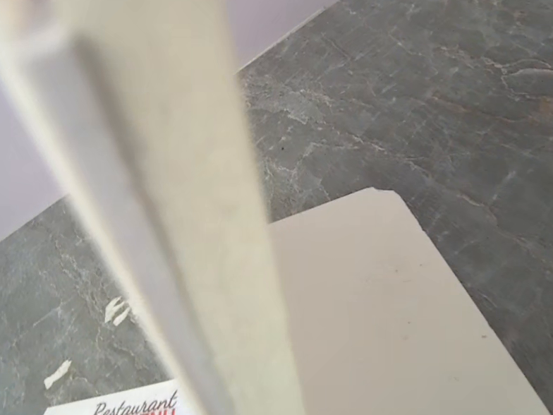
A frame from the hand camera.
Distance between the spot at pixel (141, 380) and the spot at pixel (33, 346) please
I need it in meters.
Roughly 0.102 m
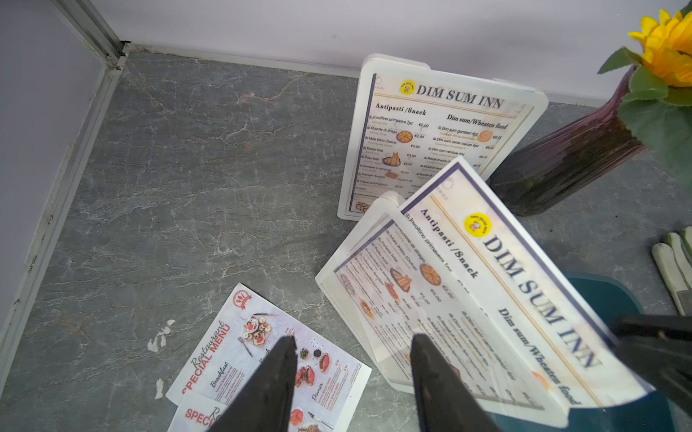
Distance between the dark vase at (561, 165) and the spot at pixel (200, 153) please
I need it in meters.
Roughly 0.519 m
